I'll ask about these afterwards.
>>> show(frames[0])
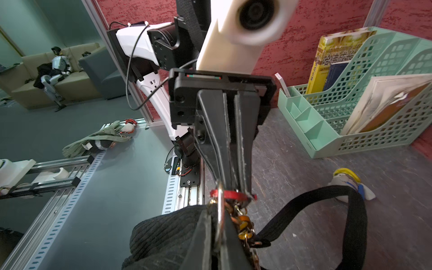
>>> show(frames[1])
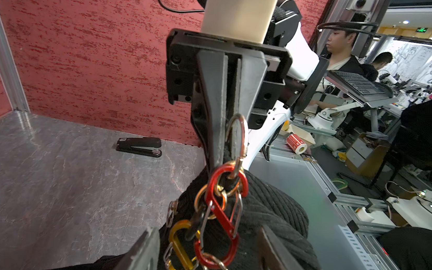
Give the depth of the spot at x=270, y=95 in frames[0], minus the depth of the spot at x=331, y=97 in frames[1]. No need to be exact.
-59 centimetres.
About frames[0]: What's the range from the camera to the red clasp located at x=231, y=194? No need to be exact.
9 centimetres.
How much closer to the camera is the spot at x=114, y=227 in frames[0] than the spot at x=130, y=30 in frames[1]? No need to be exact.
9 centimetres.
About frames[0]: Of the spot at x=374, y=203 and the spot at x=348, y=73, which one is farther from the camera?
The spot at x=348, y=73.
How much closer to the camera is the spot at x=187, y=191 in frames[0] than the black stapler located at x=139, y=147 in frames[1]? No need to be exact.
9 centimetres.
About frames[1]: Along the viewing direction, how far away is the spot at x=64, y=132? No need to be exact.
59 centimetres.
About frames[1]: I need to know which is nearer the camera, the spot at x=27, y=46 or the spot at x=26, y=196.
The spot at x=26, y=196.
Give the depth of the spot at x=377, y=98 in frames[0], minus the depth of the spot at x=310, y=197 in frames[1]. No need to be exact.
-29 centimetres.
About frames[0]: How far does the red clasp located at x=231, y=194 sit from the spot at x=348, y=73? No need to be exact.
77 centimetres.
